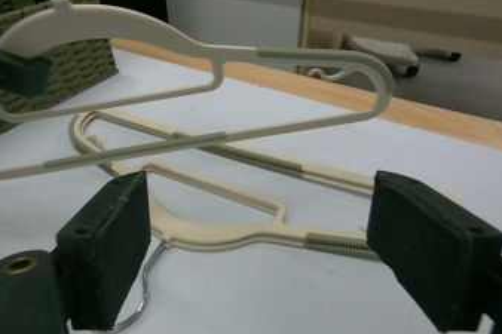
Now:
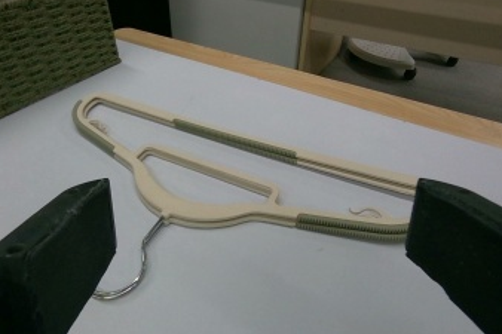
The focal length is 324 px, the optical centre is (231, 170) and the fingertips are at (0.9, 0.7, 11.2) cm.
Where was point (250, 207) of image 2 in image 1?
[256, 226]
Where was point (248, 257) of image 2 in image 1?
[256, 282]
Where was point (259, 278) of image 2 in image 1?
[267, 305]
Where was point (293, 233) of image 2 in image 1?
[302, 254]
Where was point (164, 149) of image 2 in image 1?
[164, 165]
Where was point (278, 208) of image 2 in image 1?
[285, 227]
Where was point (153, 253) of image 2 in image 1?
[155, 280]
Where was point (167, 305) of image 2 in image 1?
out of view
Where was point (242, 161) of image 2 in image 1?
[247, 176]
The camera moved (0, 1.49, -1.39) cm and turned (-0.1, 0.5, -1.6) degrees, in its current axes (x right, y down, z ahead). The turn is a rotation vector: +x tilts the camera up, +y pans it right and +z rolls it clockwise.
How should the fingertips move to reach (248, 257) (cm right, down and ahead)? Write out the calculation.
Match in image 1: (256, 282)
Lens distortion: small
Corrected for the turn = (256, 282) rotated by (0.1, -0.5, 1.6) degrees = (250, 282)
Disparity in y = 282 - 257 = 25 px
Pixels from centre = 282 - 170 = 112 px
Depth = (focal length * move down - pixels from centre * move ahead) / disparity = (324 * 1.49 - 112 * (-1.39)) / 25 = (482.76 - (-155.68)) / 25 = 638.44 / 25 = 25.5 cm
Right of the camera = (x - centre x) * depth / focal length = (248 - 231) * 25.5 / 324 = 1.3 cm
Down from the camera = (y - centre y) * depth / focal length = (257 - 170) * 25.5 / 324 = 6.8 cm
Offset = (right, down, depth) - fingertips = (1.3, 6.8, 25.5) - (0.9, 0.7, 11.2) = (0.4, 6.1, 14.3) cm
Between the fingers? no
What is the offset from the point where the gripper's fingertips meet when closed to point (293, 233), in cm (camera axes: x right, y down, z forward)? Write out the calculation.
Match in image 1: (302, 254)
Lens distortion: small
Corrected for the turn = (302, 254) rotated by (0.1, -0.5, 1.6) degrees = (297, 255)
Disparity in y = 255 - 233 = 22 px
Pixels from centre = 255 - 170 = 85 px
Depth = (focal length * move down - pixels from centre * move ahead) / disparity = (324 * 1.49 - 85 * (-1.39)) / 22 = (482.76 - (-118.15)) / 22 = 600.91 / 22 = 27.3 cm
Right of the camera = (x - centre x) * depth / focal length = (293 - 231) * 27.3 / 324 = 5.2 cm
Down from the camera = (y - centre y) * depth / focal length = (233 - 170) * 27.3 / 324 = 5.3 cm
Offset = (right, down, depth) - fingertips = (5.2, 5.3, 27.3) - (0.9, 0.7, 11.2) = (4.3, 4.6, 16.1) cm
Between the fingers? no
